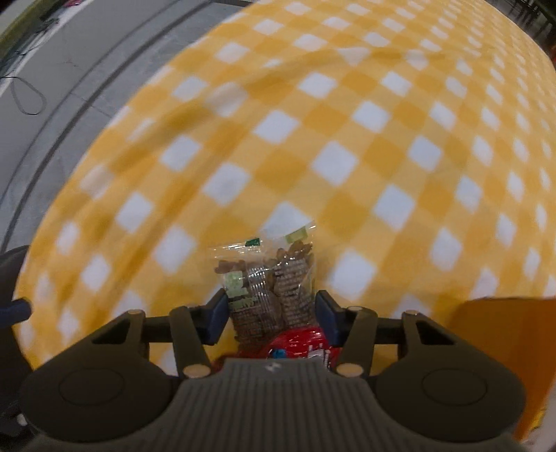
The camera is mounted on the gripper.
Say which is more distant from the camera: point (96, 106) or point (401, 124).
Point (96, 106)

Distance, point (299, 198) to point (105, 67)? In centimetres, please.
116.5 cm

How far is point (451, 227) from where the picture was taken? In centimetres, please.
16.3 cm

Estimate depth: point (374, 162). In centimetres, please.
17.6 cm

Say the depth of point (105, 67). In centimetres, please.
76.6 cm

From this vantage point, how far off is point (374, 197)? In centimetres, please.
17.0 cm

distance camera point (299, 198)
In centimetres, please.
17.3 cm

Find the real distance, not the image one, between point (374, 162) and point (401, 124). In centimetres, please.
4.9 cm

